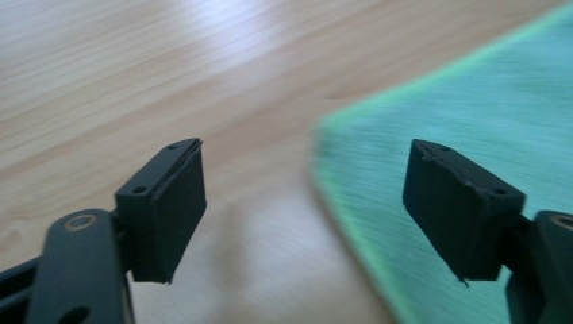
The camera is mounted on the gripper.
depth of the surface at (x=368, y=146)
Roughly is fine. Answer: 0.14 meters.
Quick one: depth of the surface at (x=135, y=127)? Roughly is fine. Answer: 0.15 meters.
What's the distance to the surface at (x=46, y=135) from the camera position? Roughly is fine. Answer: 0.15 meters.
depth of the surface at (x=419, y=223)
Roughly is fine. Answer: 0.10 meters.
